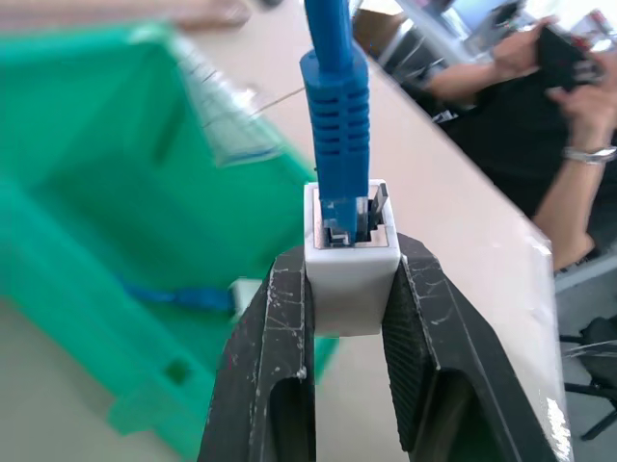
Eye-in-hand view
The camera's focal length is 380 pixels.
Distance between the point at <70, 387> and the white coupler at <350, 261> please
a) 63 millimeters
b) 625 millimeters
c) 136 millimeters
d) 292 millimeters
c)
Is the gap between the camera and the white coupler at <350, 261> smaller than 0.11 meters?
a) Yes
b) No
a)
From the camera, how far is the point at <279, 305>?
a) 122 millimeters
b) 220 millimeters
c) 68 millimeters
c)
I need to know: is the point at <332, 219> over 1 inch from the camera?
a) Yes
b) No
a)
